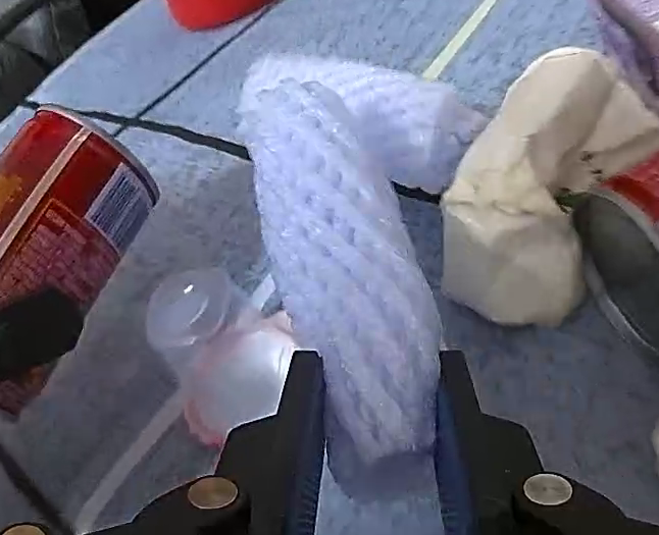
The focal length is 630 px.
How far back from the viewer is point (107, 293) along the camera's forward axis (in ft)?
0.796

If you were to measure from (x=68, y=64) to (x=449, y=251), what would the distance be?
387 mm

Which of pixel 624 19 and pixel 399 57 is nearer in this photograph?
pixel 624 19

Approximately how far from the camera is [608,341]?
16.0 centimetres

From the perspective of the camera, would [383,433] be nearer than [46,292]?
Yes

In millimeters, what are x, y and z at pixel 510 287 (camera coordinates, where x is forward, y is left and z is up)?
(164, -48, -6)

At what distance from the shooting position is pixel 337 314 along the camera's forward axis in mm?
118

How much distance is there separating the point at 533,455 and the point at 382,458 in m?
0.027

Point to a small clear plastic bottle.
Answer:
(223, 335)

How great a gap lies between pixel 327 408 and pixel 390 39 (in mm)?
235

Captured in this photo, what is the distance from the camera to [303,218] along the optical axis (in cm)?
13.9

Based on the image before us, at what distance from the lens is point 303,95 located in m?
0.161

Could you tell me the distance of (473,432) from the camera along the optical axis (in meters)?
0.095

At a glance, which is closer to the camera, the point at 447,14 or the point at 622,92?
the point at 622,92

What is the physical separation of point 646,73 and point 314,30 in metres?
0.201

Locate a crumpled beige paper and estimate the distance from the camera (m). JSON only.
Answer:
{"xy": [529, 203], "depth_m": 0.154}

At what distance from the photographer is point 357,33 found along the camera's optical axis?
313 mm

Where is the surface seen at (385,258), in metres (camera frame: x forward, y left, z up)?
(0.125, -0.011, 0.002)

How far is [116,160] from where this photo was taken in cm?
17.0

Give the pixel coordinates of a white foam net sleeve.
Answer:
[334,225]
